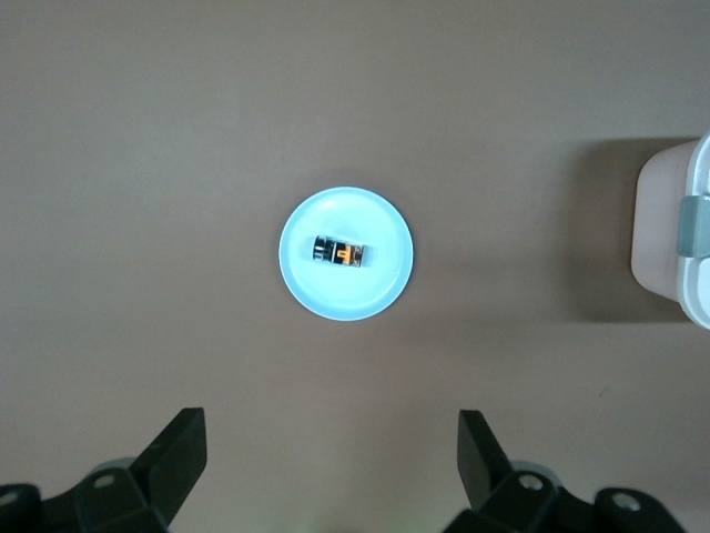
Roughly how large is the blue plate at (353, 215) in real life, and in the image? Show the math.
Physical size ≈ 18.6 cm
Edges: (346, 187), (346, 320)
Size in pixels = 320 − 187 = 133 px
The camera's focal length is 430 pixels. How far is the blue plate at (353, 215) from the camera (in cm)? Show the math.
Distance from the camera = focal length × physical size ÷ size in pixels = 430 × 18.6 ÷ 133 = 60.1 cm
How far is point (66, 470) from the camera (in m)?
0.674
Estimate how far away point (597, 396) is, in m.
0.639
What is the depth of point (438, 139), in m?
0.588
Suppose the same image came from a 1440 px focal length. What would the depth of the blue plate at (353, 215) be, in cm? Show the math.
Distance from the camera = focal length × physical size ÷ size in pixels = 1440 × 18.6 ÷ 133 = 201.4 cm
